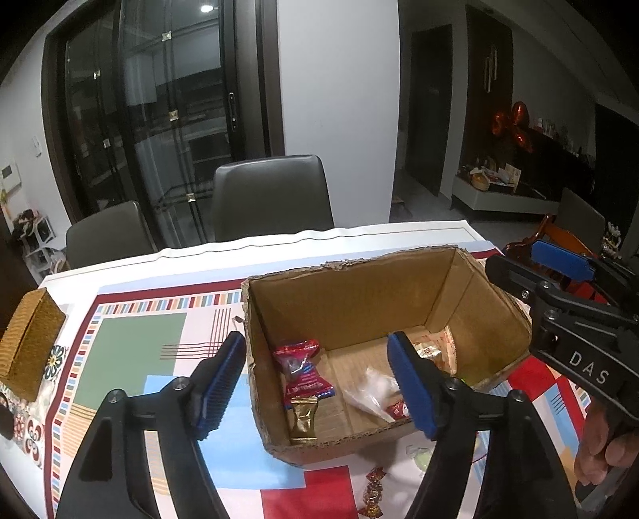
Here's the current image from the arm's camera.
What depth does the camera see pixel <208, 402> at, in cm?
7.0 cm.
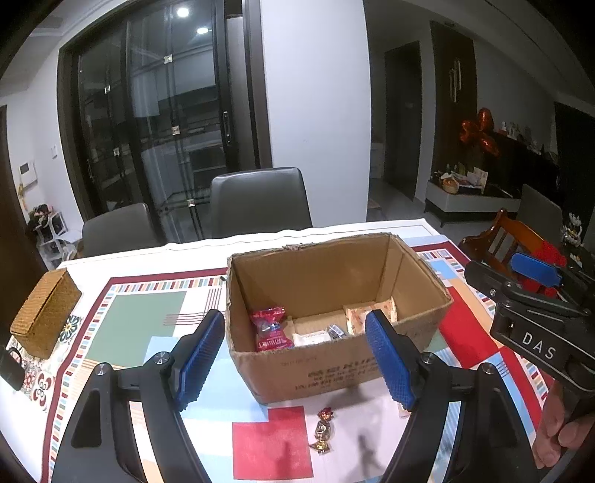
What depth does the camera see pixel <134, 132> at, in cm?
107.0 cm.
